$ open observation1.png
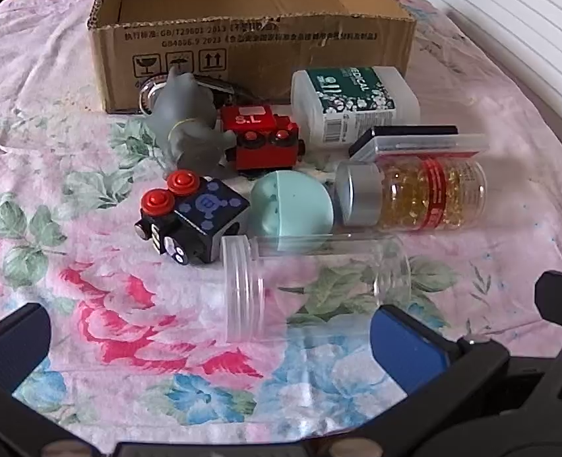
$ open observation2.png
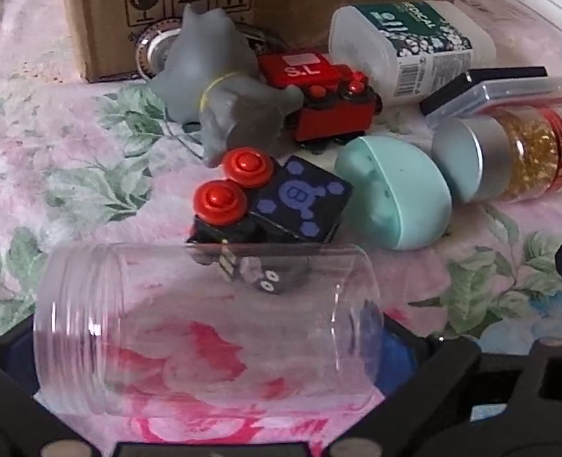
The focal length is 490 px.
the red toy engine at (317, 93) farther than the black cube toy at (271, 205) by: 4.2 centimeters
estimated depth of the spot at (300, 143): 23.5 centimeters
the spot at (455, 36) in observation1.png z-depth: 51.9 centimeters
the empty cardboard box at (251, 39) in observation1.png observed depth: 33.6 centimeters
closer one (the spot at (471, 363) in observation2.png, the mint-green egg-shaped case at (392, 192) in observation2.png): The spot at (471, 363) in observation2.png
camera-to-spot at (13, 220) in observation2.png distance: 18.7 centimeters
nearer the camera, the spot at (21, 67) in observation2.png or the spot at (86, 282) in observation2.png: The spot at (86, 282) in observation2.png
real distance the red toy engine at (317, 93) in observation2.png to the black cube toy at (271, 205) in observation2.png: 7.0 centimeters
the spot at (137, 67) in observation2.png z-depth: 25.0 centimeters
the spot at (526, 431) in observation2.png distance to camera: 6.5 centimeters
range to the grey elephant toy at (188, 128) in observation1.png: 29.7 centimeters
